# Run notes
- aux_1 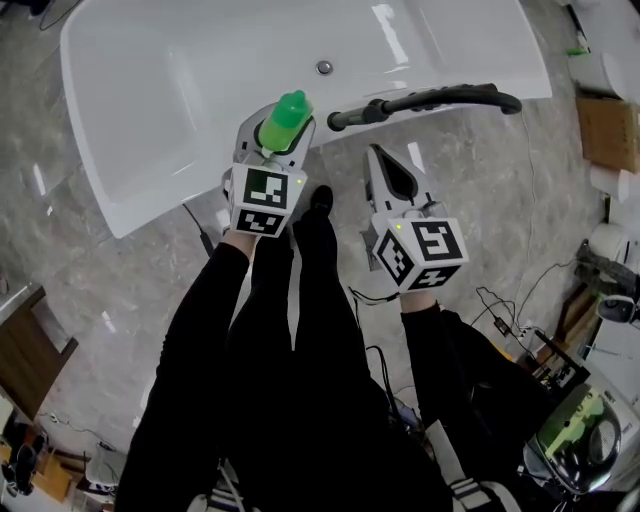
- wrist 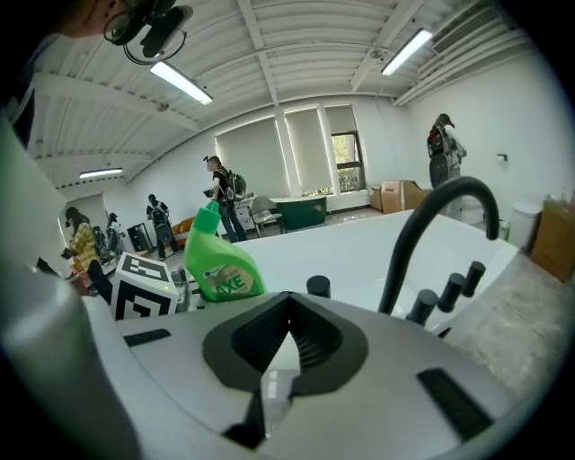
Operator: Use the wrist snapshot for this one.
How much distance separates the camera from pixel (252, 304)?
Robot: 0.08 m
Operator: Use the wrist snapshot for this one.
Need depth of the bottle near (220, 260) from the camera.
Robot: 0.15 m
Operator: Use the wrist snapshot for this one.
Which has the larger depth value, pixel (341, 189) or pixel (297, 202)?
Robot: Pixel (341, 189)
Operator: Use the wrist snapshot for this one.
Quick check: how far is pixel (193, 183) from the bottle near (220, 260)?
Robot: 3.77 m
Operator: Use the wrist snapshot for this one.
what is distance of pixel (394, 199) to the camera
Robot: 1.90 m
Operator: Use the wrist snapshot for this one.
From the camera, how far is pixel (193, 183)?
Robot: 2.89 m
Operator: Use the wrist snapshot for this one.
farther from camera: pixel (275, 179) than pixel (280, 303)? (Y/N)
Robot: Y
